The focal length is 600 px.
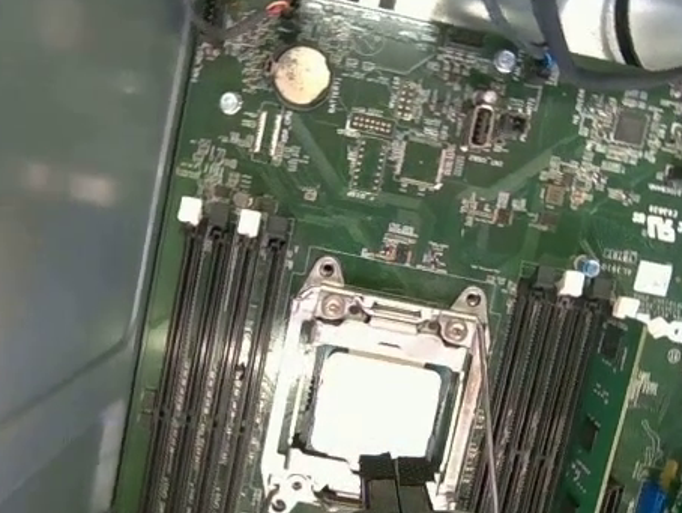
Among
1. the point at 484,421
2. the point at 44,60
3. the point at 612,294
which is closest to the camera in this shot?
the point at 44,60

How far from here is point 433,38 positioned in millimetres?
217

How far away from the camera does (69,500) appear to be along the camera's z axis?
0.664 ft

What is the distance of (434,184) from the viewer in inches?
8.75

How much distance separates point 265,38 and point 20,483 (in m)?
0.161

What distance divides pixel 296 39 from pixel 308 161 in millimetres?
44

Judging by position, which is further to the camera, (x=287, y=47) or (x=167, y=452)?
(x=167, y=452)

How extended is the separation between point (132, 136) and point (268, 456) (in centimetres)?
12.9

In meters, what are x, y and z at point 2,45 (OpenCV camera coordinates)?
(-0.063, -0.039, 0.111)

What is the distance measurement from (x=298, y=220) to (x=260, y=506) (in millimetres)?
114

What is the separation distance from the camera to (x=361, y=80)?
218mm

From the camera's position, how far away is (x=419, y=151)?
221 mm

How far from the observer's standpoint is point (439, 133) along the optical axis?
0.220m

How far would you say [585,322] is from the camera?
0.221m

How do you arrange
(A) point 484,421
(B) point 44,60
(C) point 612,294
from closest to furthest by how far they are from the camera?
(B) point 44,60
(C) point 612,294
(A) point 484,421

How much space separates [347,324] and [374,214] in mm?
42

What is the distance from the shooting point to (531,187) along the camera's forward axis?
0.222 m

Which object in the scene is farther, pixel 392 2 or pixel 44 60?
pixel 392 2

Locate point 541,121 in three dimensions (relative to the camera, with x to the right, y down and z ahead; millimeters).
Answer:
(75, -51, 220)

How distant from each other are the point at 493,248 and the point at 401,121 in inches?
2.33

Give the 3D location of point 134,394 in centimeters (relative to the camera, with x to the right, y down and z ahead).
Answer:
(-7.9, 5.3, 23.1)

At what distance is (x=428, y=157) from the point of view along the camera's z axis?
0.726 ft
